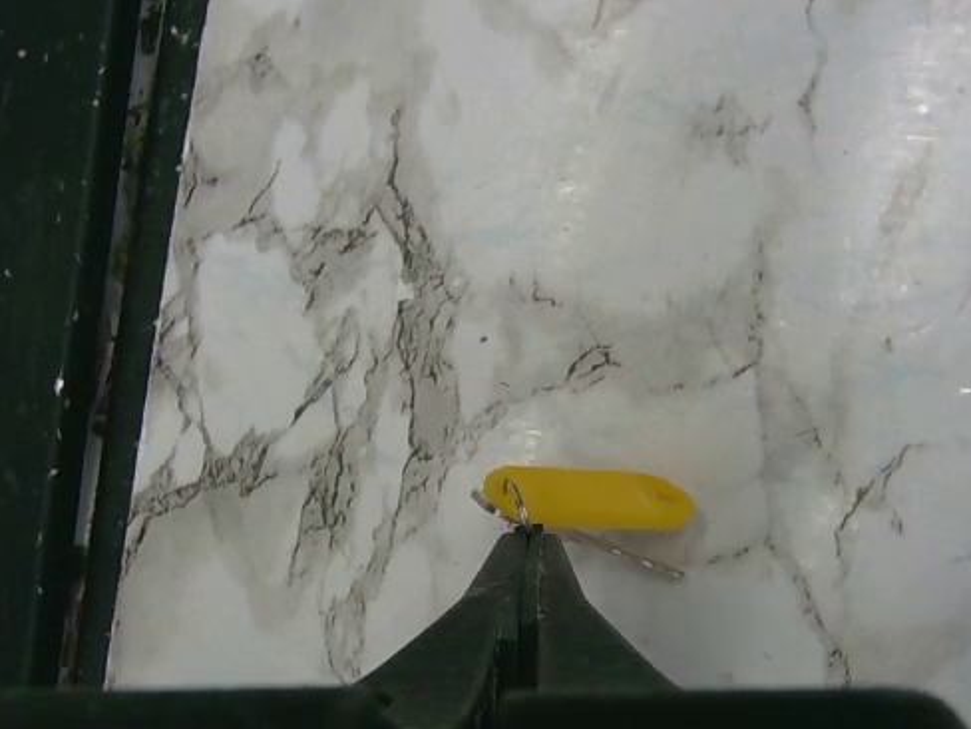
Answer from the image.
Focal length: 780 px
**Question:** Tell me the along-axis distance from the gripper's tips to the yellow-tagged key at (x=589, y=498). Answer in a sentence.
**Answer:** Along where the gripper points, the separation between its tips and the yellow-tagged key at (x=589, y=498) is 0.020 m.

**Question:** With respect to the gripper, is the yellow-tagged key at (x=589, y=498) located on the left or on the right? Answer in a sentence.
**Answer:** The yellow-tagged key at (x=589, y=498) is positioned to the gripper's right.

